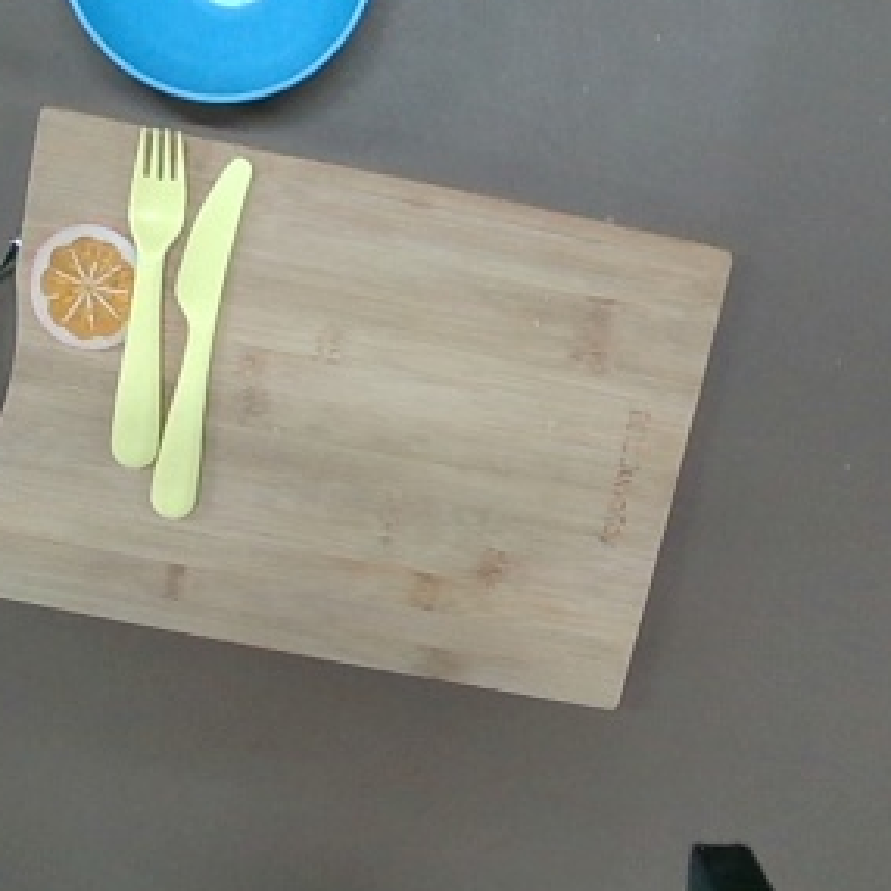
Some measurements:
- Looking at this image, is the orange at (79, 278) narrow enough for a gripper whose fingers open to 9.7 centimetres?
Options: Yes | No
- Yes
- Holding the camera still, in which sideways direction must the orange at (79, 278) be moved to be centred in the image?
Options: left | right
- right
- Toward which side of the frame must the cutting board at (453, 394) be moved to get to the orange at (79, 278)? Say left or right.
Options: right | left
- left
